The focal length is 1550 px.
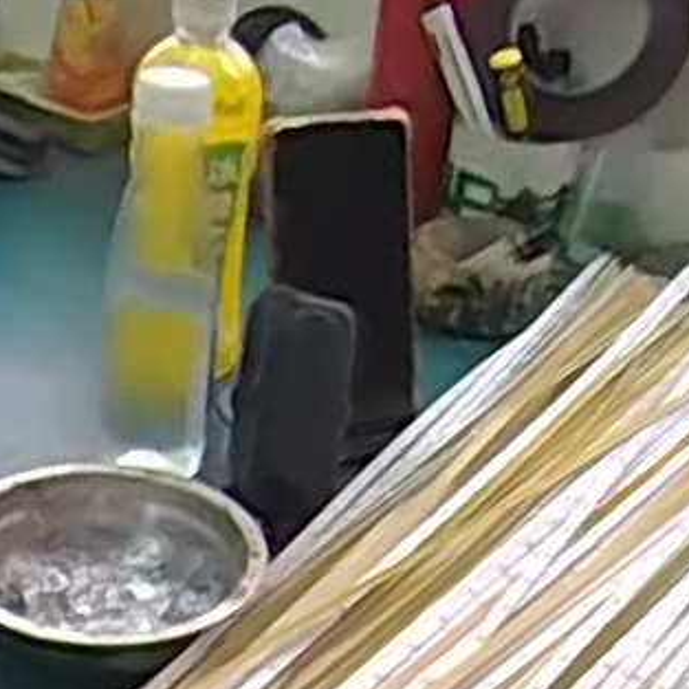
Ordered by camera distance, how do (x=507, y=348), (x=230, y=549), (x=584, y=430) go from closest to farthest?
(x=230, y=549)
(x=584, y=430)
(x=507, y=348)

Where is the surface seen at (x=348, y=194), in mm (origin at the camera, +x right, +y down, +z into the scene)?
(2, -69, 726)

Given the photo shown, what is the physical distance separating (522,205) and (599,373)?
0.146 m

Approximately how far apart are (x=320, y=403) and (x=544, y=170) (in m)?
0.267

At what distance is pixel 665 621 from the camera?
0.611 metres

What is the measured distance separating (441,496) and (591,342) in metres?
0.173

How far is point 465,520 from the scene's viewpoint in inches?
26.52

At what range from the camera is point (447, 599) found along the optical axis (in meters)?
0.613

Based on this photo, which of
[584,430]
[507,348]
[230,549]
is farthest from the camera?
[507,348]

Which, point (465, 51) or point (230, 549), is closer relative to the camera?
point (230, 549)

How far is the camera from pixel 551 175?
89.3 cm

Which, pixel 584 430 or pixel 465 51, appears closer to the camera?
pixel 584 430

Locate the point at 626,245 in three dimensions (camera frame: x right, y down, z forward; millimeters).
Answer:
(162, -56, 913)

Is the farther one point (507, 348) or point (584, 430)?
point (507, 348)

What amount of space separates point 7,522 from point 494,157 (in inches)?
15.46

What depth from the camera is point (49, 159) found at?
107.0 centimetres

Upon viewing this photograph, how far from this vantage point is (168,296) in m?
0.688

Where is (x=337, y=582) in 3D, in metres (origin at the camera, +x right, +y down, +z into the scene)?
(-0.003, 0.095, 0.617)

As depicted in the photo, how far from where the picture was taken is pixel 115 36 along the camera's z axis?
3.443 ft

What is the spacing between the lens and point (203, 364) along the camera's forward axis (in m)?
0.694

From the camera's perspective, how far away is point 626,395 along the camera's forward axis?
30.57 inches

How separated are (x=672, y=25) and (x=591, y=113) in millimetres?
67

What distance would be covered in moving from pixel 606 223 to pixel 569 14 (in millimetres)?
122
